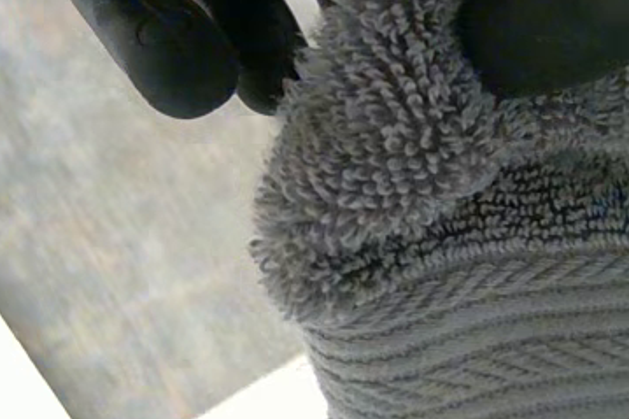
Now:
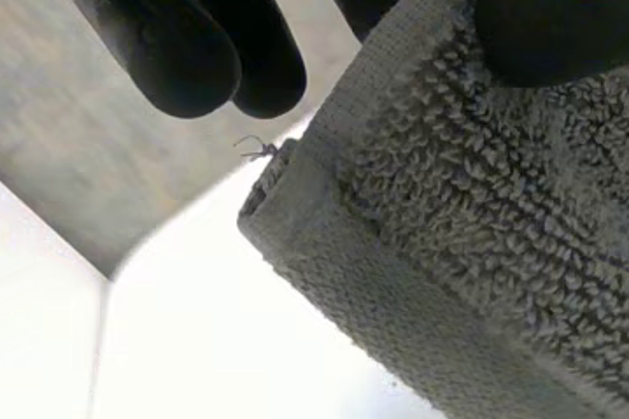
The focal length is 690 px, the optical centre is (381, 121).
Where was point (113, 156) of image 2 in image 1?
[140, 360]
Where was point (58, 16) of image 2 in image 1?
[117, 232]
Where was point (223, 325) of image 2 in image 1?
out of view
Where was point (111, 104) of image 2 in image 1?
[147, 312]
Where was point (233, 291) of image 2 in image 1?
out of view
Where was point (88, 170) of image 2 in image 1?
[116, 370]
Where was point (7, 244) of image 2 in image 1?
out of view
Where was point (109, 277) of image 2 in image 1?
out of view
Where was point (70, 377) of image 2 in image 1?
out of view
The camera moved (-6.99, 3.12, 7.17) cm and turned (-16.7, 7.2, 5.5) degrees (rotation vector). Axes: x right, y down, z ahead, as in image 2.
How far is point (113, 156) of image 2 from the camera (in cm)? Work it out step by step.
Match in image 1: (140, 360)
Lens distortion: small
With the camera's turn undone = (140, 360) rotated by (16.7, -7.2, -5.5) degrees = (71, 182)
Shift in x = 71 − 113 = -42 px
Pixels from centre = 71 − 381 = -310 px
Depth = (focal length × move right − pixels from centre × move ahead) / shift = (690 × (-6.99) − (-310) × 7.17) / (-42) = (-4823.1 − (-2222.7)) / (-42) = -2600.4 / (-42) = 61.9 cm
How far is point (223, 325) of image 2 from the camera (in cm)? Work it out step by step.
Match in image 1: out of view, so can't triangulate
Depth ≈ 45.3 cm
